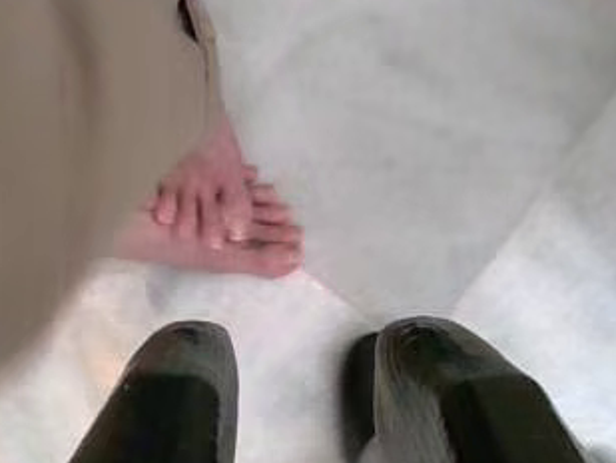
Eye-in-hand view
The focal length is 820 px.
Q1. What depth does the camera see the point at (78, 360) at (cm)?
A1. Around 62.4 centimetres

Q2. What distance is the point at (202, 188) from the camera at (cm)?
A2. Around 60.2 centimetres

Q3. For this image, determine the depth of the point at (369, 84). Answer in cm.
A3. Around 67.4 centimetres

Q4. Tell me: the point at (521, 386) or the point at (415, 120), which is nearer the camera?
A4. The point at (521, 386)

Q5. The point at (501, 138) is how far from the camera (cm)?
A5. Around 66.7 centimetres

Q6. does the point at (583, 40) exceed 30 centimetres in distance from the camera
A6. Yes

